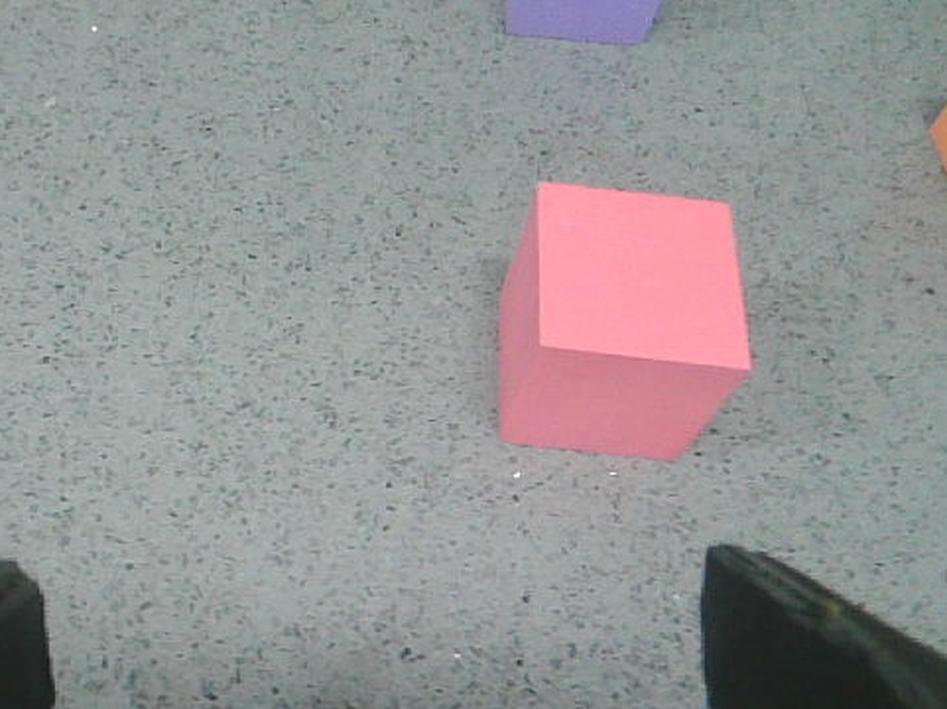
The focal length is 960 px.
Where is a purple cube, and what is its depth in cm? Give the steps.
Position in the image: (564, 4)
Opposite edges: (506, 6), (656, 6)
Apparent size = 656 - 506 = 150 px
Physical size ~ 6.2 cm
Distance = focal length * physical size / apparent size = 960 * 6.2 / 150 = 39.7 cm
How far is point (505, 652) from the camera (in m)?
0.285
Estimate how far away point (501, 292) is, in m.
0.349
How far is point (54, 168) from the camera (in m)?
0.359
